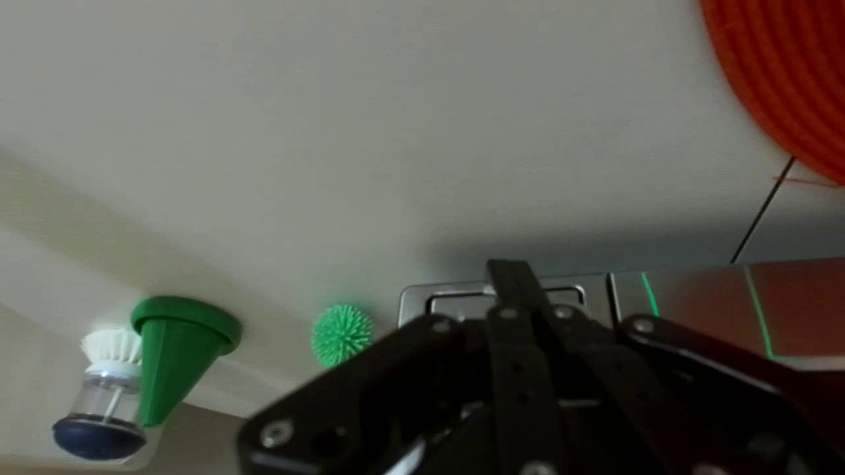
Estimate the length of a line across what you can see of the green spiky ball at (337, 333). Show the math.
Actual size ~ 3.8 cm
Endpoints: (312, 349), (368, 314)
Size in pixels = sqrt((368 - 312)**2 + (349 - 314)**2) = 66 px
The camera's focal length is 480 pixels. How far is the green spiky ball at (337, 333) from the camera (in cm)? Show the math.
Distance = focal length * actual size / size in pixels = 480 * 3.8 / 66 = 27.6 cm
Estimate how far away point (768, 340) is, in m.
0.172
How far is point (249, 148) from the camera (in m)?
0.193
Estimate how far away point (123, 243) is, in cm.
26.0
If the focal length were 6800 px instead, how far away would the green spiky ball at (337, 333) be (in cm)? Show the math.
Distance = focal length * actual size / size in pixels = 6800 * 3.8 / 66 = 391.5 cm
